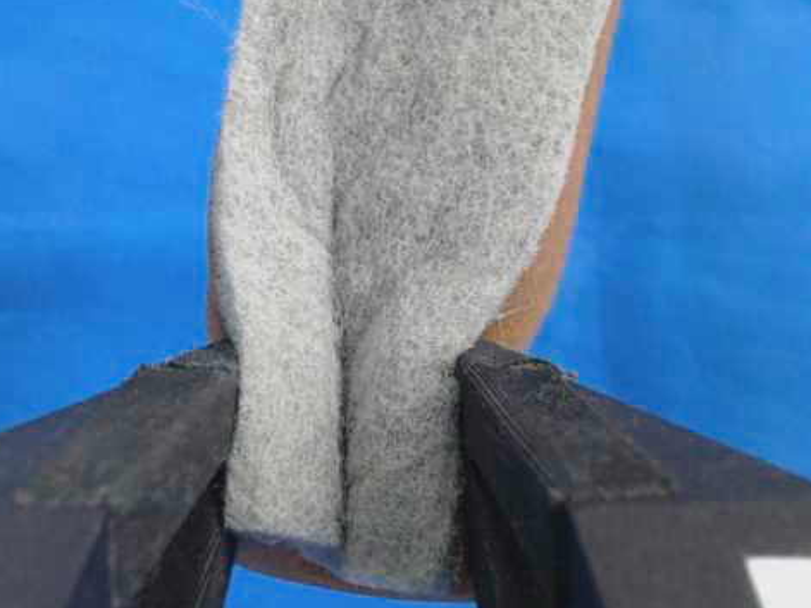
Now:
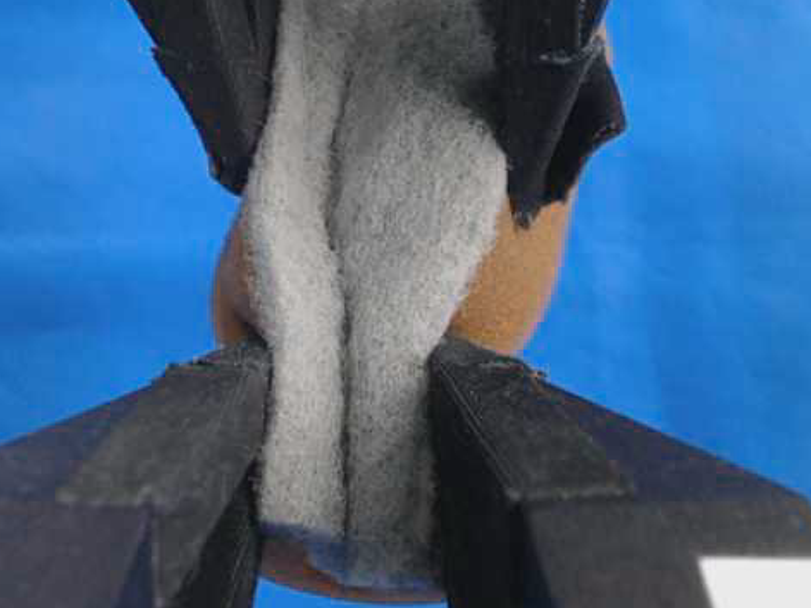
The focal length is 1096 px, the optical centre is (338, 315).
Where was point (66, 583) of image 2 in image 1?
on the gripper
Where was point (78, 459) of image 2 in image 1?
on the gripper
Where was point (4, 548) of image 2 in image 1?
on the gripper
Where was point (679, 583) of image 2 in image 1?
on the gripper
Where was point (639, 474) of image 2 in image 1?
on the gripper
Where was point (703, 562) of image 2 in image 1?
on the gripper
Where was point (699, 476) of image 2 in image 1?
on the gripper
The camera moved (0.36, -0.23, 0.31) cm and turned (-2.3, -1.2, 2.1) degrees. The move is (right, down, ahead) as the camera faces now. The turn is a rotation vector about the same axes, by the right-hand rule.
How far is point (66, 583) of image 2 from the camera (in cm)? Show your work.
In image 1: it moves with the camera, so can't triangulate
Depth ≈ 8.0 cm
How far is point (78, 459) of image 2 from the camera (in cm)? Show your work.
In image 1: it moves with the camera, so can't triangulate
Depth ≈ 10.4 cm
